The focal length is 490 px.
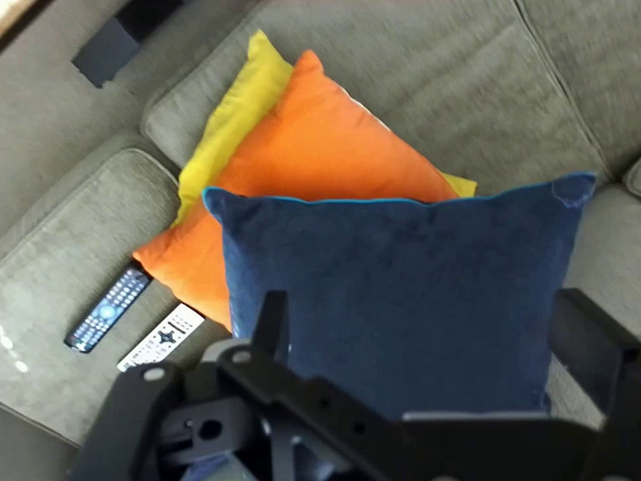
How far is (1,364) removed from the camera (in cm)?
90.1

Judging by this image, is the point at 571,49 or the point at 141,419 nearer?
the point at 141,419

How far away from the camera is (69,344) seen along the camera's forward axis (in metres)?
0.889

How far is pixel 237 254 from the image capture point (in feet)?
1.785

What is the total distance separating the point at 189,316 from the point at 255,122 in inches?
15.68

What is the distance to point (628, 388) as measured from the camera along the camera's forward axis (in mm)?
95

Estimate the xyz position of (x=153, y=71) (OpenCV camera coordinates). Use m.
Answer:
(-0.330, -0.333, 0.977)

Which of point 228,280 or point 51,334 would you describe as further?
point 51,334

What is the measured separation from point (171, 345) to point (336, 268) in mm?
511

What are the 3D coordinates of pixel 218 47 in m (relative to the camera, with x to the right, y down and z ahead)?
(-0.147, -0.277, 0.709)

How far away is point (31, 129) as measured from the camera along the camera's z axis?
1.017 metres

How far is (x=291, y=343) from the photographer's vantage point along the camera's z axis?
1.796 ft

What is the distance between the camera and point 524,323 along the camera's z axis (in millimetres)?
525

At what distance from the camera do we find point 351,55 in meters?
0.711

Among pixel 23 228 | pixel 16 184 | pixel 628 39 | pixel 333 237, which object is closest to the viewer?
pixel 333 237

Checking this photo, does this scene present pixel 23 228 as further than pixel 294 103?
Yes

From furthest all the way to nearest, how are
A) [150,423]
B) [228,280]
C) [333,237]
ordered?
[228,280] → [333,237] → [150,423]

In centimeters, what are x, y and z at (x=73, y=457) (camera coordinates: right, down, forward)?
(-49.0, 43.3, 98.3)

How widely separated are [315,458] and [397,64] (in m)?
0.706

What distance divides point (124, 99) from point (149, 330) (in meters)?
0.465

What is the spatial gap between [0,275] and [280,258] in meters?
0.581

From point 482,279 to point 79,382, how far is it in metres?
0.782

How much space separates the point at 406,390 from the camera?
0.549m
